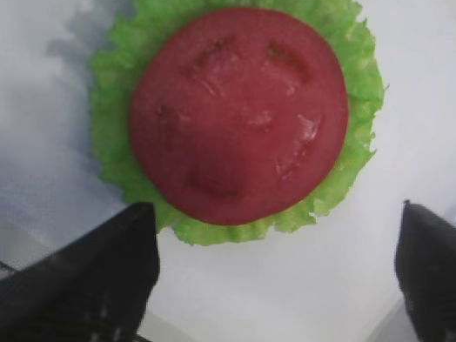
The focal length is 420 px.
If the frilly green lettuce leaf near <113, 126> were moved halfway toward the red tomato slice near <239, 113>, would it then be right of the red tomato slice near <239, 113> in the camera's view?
no
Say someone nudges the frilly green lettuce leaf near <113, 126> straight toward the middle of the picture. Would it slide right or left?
right
